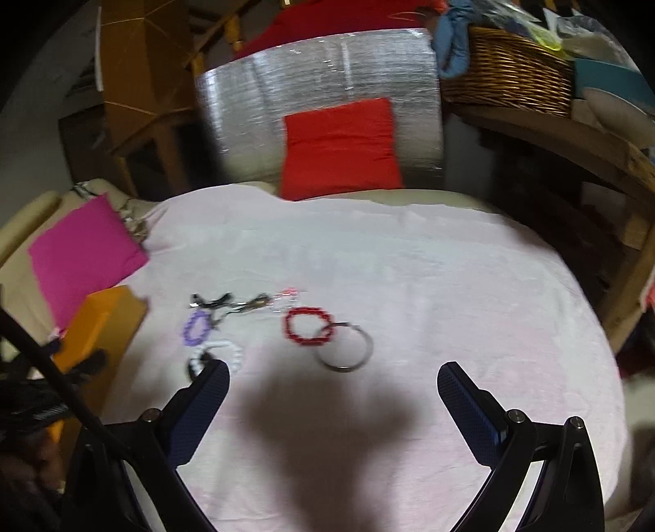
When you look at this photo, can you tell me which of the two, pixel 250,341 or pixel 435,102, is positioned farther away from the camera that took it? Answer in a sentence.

Of pixel 250,341 and pixel 435,102, the one with the larger depth is pixel 435,102.

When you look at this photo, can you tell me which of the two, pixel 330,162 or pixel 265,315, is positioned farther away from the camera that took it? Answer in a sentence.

Of pixel 330,162 and pixel 265,315, the one with the larger depth is pixel 330,162.

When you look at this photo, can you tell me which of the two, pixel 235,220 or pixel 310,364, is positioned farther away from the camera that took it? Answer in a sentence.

Of pixel 235,220 and pixel 310,364, the one with the larger depth is pixel 235,220.

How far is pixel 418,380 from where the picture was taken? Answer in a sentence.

As far as I can tell, pixel 418,380 is 231 millimeters from the camera.

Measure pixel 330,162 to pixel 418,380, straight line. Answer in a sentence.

The real-world distance between pixel 330,162 and pixel 418,380 is approximately 732 millimeters.

